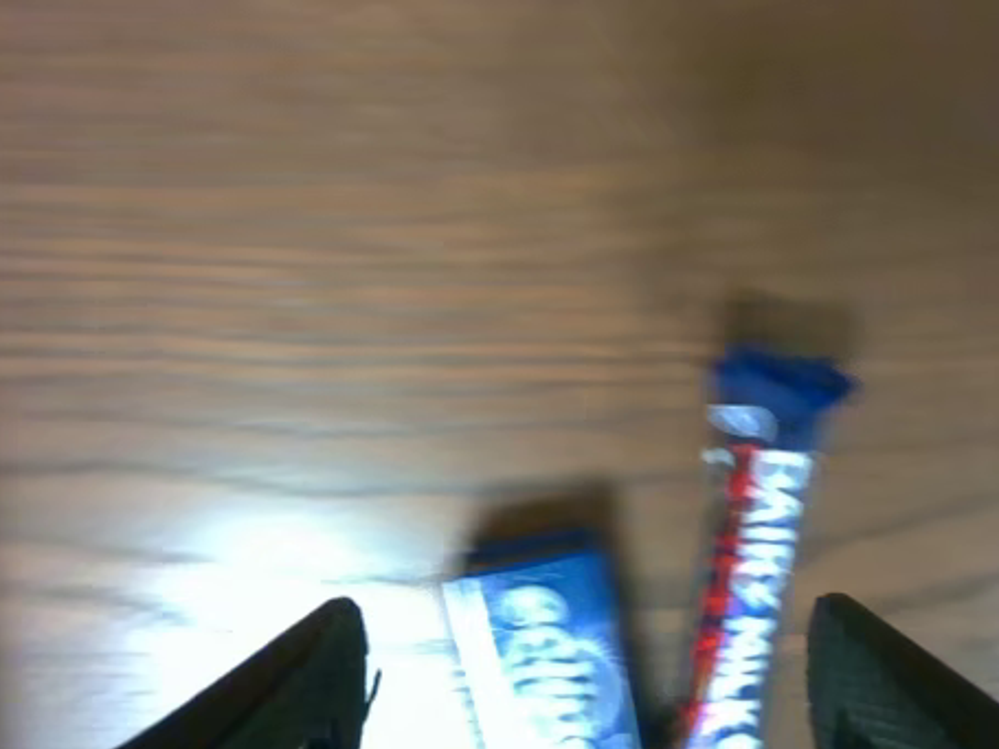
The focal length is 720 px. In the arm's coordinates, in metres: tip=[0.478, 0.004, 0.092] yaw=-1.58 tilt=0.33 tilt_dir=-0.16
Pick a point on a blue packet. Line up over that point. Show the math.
Blue packet: at (532, 607)
Spot straight below the gripper: (559, 483)
Error right in the image ~ -0.008 m
Error up in the image ~ -0.026 m
Image right, in the arm's axes = (cos(yaw), sin(yaw)) = (cos(-1.58), sin(-1.58)) = (-0.009, -1.000)
Image up, in the arm's axes = (-sin(yaw), cos(yaw)) = (1.000, -0.009)
Move = error right * image right + error up * image up = -0.008 * (-0.009, -1.000) + (-0.026) * (1.000, -0.009) = (-0.026, 0.008) m
New position = tip + move = (0.478, 0.004) + (-0.026, 0.008) = (0.452, 0.012) m
Distance to move = sqrt((-0.026)**2 + 0.008**2) = 0.027 m
Lined up already (within 0.02 m)? 0.027 >= 0.02, so no
